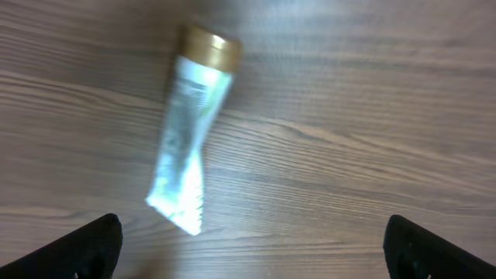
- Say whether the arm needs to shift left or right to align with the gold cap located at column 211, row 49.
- left
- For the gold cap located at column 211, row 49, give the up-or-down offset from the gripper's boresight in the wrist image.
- up: 49 mm
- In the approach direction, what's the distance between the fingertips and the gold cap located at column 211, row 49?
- 136 mm
